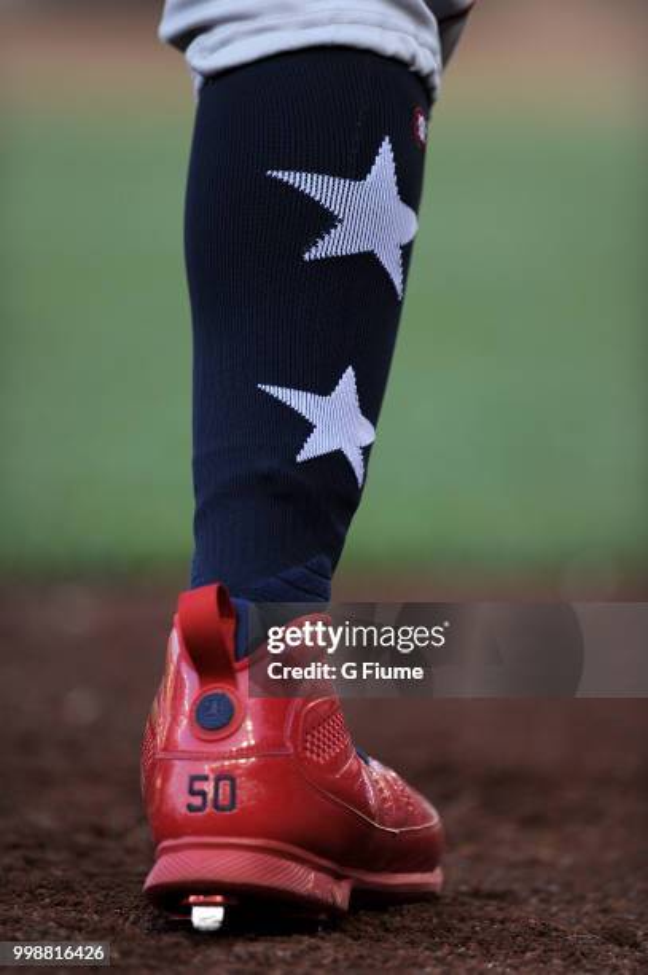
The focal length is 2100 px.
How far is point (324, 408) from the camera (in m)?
1.07
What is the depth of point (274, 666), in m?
1.04
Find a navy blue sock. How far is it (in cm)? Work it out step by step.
Pixel: (296, 306)
Edges: (263, 598), (325, 48)
Size in pixels = √((325 − 263)² + (598 − 48)²) = 553 px
True size ≈ 28.3 cm
Depth = focal length × true size / size in pixels = 2100 × 28.3 / 553 = 107.5 cm
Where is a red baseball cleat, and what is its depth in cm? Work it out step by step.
Pixel: (269, 792)
Edges: (161, 687), (419, 897)
Size in pixels = √((419 − 161)² + (897 − 687)²) = 333 px
True size ≈ 16.5 cm
Depth = focal length × true size / size in pixels = 2100 × 16.5 / 333 = 104.1 cm
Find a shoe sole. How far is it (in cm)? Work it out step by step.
Pixel: (274, 875)
Edges: (153, 865), (440, 891)
Size in pixels = √((440 − 153)² + (891 − 865)²) = 288 px
True size ≈ 14.0 cm
Depth = focal length × true size / size in pixels = 2100 × 14.0 / 288 = 102.1 cm
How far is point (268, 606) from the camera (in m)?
1.05
